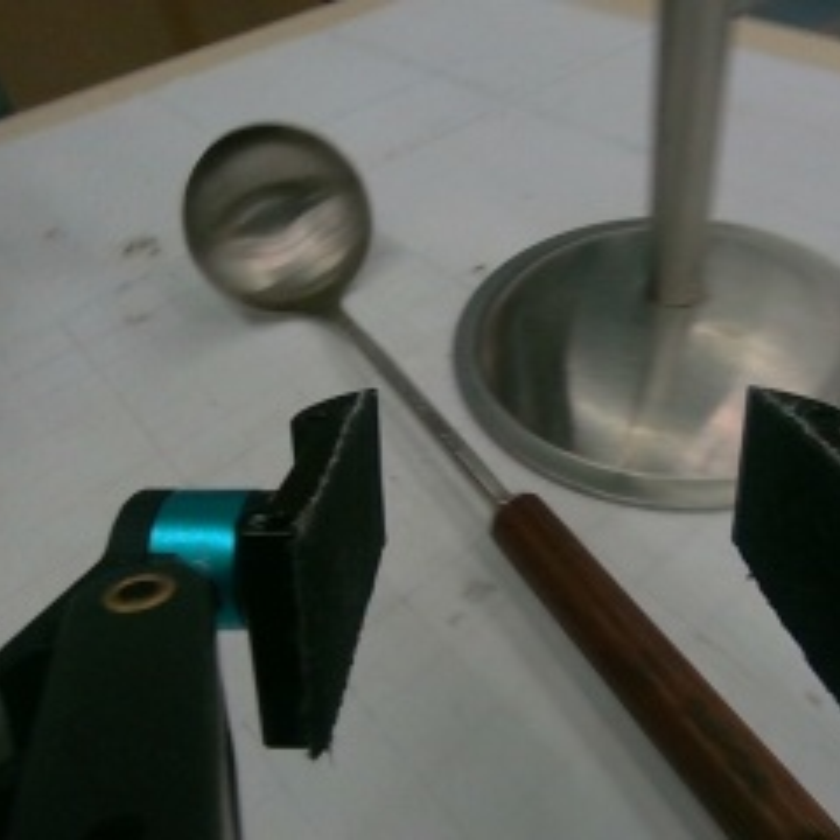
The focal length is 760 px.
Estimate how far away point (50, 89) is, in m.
1.70
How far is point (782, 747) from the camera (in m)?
0.17
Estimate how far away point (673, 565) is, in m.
0.20
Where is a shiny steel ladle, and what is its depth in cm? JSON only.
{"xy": [274, 194], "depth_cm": 27.9}
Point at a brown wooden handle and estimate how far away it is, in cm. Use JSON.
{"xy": [757, 803], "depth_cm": 14.3}
